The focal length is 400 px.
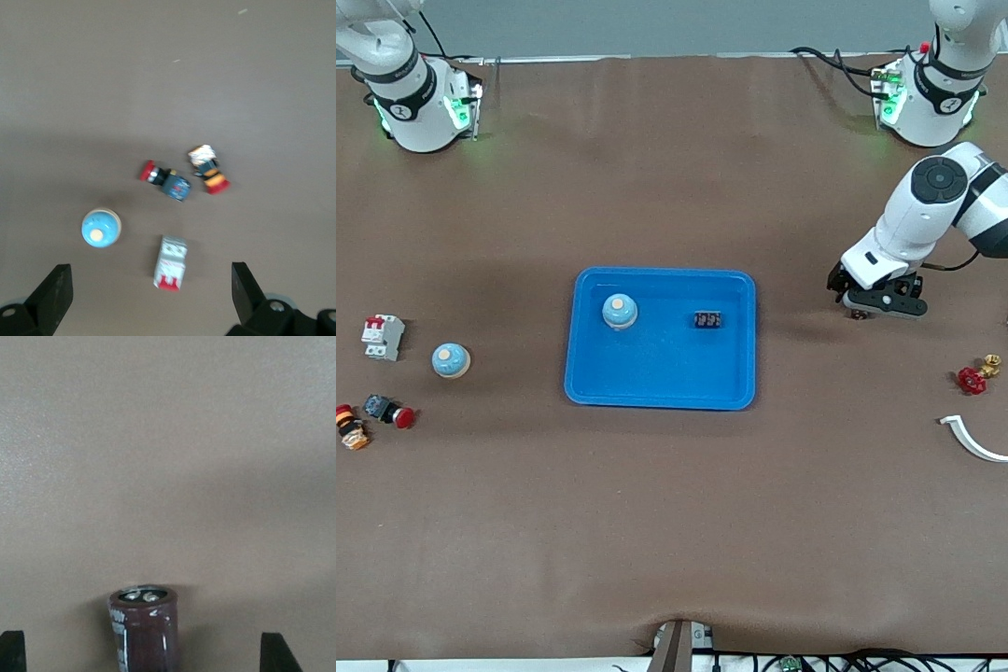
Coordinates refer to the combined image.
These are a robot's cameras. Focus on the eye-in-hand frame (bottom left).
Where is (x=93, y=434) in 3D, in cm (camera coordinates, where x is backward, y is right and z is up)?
(-18.0, -3.3, 3.2)

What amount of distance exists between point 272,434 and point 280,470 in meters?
0.02

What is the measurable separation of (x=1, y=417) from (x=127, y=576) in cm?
9.3

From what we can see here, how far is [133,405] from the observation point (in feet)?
0.59

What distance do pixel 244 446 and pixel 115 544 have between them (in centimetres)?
7.4

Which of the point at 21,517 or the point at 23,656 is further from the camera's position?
the point at 21,517

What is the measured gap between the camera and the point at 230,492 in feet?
0.60

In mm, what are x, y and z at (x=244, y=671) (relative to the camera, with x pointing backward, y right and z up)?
(-188, 37, -79)

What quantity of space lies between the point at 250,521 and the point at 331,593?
5.1cm

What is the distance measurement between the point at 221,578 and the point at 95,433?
0.09 m

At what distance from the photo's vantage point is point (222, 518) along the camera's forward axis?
0.18m

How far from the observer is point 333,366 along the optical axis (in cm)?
17.7

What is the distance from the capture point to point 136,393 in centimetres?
17.9

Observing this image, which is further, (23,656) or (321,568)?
(321,568)

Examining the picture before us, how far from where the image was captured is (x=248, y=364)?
17.7 cm

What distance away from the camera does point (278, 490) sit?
0.18 meters

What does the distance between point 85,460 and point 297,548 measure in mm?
105

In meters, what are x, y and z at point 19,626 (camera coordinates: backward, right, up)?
(-0.188, -0.071, -0.058)

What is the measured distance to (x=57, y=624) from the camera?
0.616ft

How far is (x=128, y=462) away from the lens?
7.13 inches
